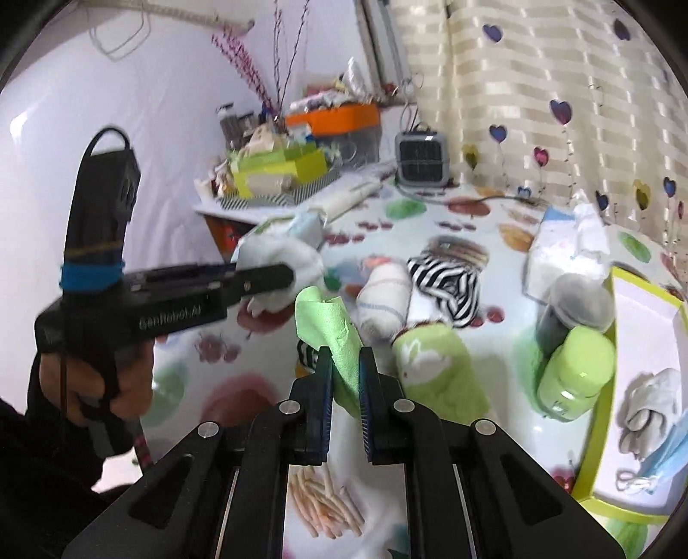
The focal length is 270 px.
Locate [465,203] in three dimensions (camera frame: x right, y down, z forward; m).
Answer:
(0.241, -0.167, 0.459)

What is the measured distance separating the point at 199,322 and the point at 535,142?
2.370ft

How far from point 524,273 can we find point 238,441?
338 millimetres

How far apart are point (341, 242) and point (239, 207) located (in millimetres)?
458

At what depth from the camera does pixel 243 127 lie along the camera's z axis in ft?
3.159

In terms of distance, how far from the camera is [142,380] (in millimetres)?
130

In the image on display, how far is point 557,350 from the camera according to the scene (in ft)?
0.492

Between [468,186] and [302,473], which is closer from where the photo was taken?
[302,473]

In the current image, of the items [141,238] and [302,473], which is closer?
[302,473]

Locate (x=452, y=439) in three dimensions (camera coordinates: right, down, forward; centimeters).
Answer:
(3.3, 4.6, 6.6)

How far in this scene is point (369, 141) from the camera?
0.774 metres

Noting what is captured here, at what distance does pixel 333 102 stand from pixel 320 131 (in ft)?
0.336

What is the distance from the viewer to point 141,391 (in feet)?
0.427

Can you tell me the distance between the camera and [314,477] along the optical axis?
0.513 ft

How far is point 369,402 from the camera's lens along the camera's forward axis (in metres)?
0.082

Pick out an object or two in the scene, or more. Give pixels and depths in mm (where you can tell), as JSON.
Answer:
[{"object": "dark jar", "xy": [572, 305]}, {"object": "green rabbit towel", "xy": [434, 366], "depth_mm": 178}, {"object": "blue mask", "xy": [662, 464]}, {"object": "striped cloth", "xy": [447, 283], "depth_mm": 235}, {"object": "rolled striped towel", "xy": [382, 301], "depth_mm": 229}, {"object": "light green cloth", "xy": [328, 323], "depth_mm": 127}]

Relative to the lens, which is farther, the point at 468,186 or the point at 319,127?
the point at 319,127

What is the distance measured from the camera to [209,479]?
0.049m
